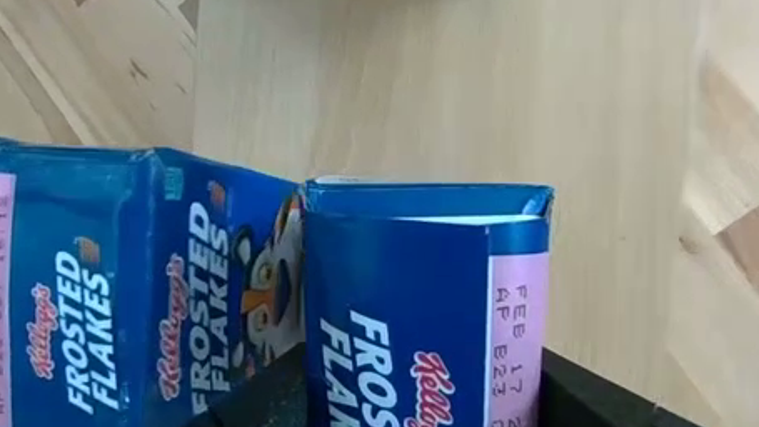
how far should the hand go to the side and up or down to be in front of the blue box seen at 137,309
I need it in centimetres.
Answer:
Shift 5.7 cm to the left and 1.0 cm up.
